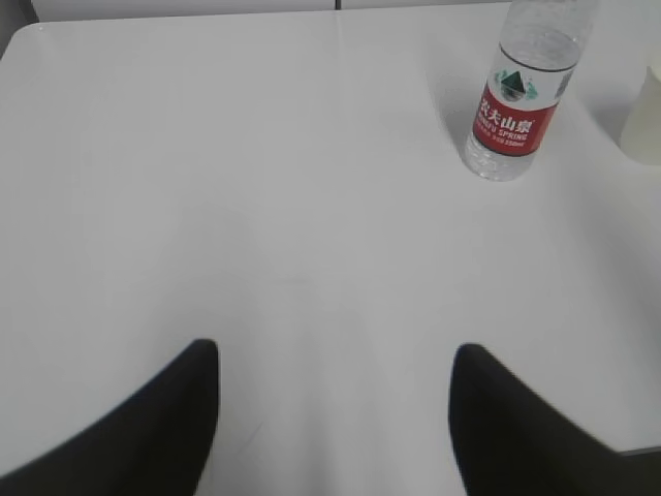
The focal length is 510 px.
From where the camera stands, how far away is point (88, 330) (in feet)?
1.17

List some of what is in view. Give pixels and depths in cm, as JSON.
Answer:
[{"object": "bottle", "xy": [518, 98], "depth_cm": 39.7}]

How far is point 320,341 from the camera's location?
355 mm

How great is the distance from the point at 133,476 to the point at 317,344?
0.941 feet

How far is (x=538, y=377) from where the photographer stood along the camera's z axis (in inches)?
13.41

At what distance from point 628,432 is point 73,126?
0.52m

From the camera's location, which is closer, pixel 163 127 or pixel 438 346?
pixel 438 346

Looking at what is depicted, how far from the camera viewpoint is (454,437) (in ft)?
0.38

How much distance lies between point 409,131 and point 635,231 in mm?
216

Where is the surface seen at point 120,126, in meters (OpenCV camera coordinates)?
(-0.205, -0.102, 0.499)

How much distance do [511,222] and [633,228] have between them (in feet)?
0.33

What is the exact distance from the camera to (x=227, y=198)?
0.44m

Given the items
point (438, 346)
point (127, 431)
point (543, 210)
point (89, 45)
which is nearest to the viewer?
point (127, 431)

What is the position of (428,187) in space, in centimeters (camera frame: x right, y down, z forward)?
(8.8, -3.9, 45.6)

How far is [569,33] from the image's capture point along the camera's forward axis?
36.0 cm

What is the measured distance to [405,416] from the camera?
0.32 meters

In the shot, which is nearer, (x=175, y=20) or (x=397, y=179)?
(x=397, y=179)

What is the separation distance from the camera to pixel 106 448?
75 mm
